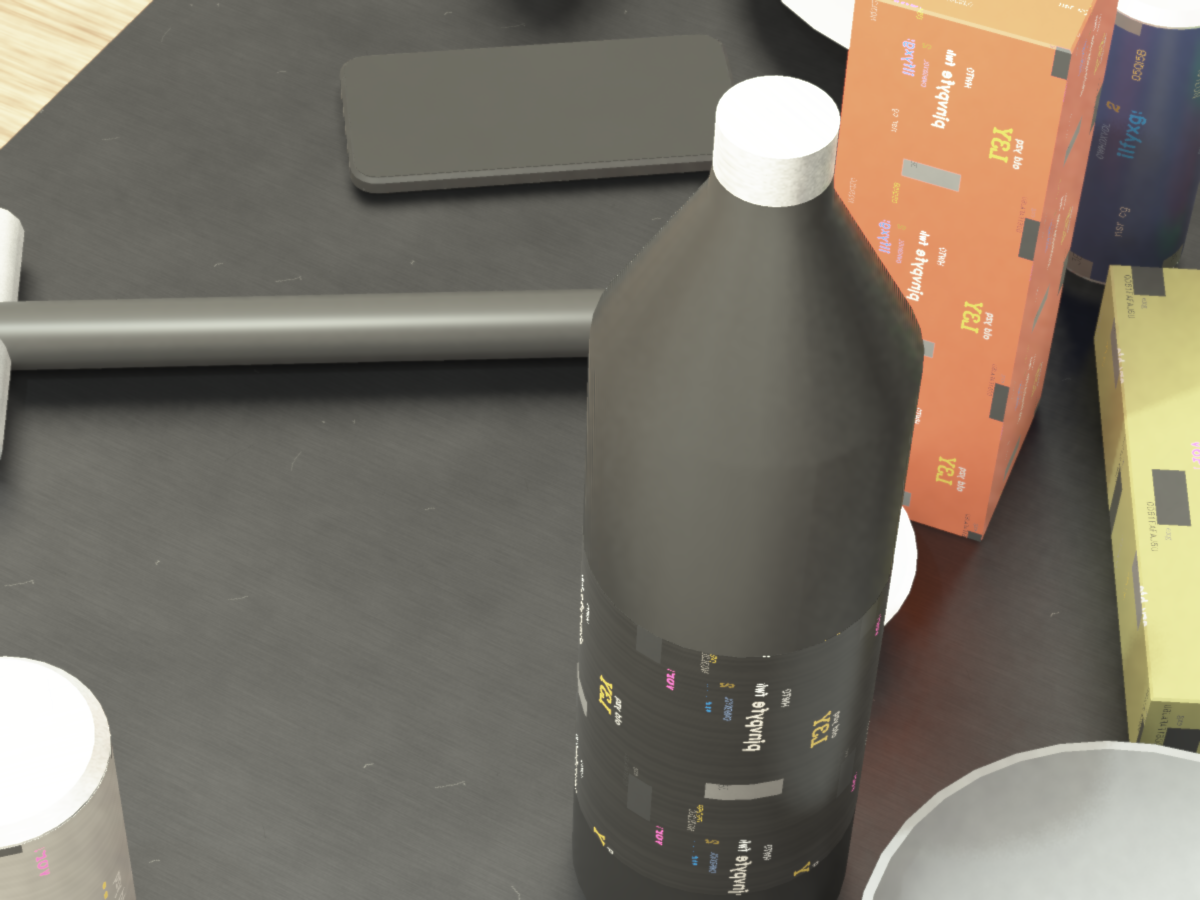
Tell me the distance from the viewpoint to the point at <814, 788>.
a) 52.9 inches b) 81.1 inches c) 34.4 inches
c)
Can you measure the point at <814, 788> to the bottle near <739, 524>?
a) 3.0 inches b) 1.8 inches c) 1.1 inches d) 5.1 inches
d)
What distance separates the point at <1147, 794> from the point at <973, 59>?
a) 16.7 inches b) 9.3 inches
b)
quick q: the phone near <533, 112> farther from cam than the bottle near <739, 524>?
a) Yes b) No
a)
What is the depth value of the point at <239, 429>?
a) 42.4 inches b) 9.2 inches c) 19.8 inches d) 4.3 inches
a)
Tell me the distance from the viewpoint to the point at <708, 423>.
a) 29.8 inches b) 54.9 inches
a)
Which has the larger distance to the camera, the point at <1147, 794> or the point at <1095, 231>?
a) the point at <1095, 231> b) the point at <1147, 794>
a)
